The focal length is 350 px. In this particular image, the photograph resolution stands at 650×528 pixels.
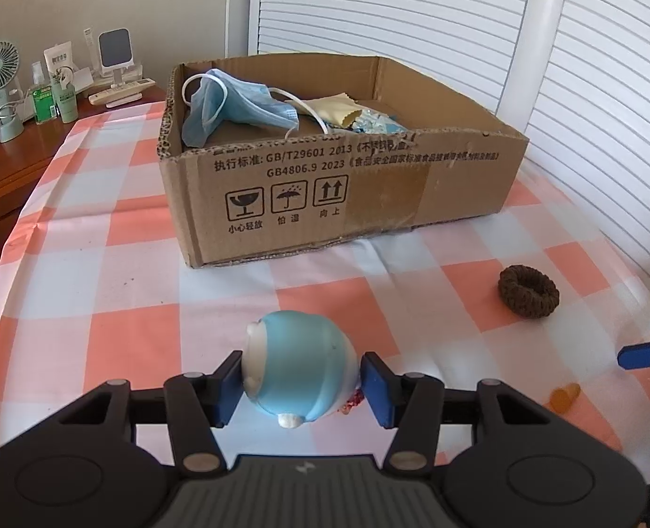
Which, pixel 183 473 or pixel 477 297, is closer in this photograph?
pixel 183 473

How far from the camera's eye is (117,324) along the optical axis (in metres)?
0.17

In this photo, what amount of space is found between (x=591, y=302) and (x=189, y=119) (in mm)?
353

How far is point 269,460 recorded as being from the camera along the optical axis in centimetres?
5.7

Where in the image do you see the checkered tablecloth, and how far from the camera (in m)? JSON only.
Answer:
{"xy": [130, 299], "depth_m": 0.182}

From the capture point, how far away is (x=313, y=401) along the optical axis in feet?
0.40

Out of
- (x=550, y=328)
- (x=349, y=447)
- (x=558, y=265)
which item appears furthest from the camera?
(x=558, y=265)

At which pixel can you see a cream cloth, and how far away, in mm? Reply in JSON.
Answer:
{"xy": [332, 108], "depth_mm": 316}

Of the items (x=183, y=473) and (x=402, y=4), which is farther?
(x=402, y=4)

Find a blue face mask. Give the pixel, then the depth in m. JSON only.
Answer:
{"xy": [233, 101], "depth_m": 0.281}

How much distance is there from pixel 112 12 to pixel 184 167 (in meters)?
0.85

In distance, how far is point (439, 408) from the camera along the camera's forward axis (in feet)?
0.27

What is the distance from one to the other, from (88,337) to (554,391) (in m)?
0.27

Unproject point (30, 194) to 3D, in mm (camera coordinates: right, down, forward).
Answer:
(-456, -115, 395)

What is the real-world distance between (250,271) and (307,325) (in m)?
0.09

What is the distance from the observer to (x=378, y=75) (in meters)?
0.40

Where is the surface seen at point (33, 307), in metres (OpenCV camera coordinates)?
(-0.183, 0.026, 0.163)

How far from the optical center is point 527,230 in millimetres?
274

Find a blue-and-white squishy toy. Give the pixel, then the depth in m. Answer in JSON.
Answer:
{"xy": [297, 374], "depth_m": 0.120}

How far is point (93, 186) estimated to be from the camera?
253 millimetres

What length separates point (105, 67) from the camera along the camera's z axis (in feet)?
1.64
